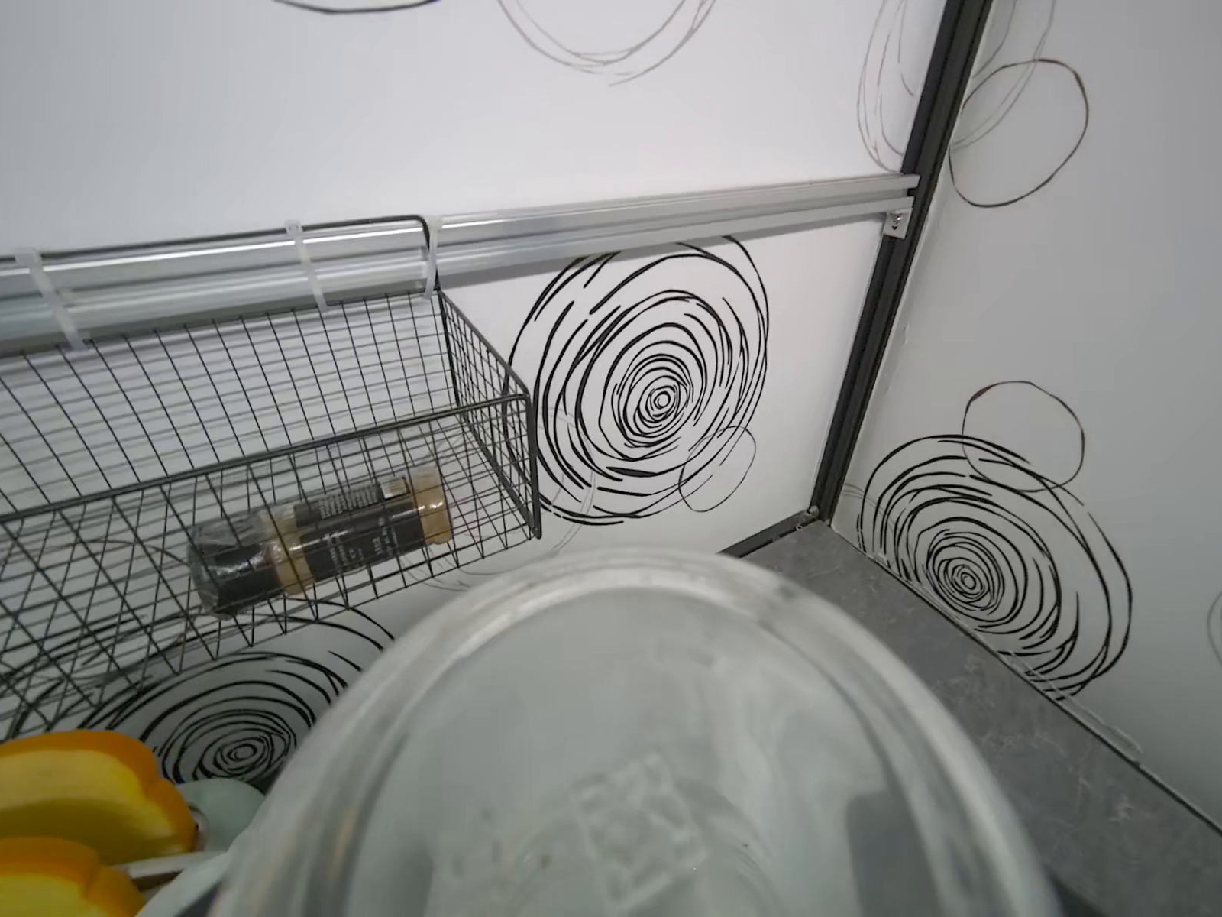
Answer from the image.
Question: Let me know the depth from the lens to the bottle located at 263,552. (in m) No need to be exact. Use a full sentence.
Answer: Looking through the camera, the bottle located at 263,552 is about 0.22 m away.

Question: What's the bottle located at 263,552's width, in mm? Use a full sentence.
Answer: The bottle located at 263,552 is approximately 37 mm in width.

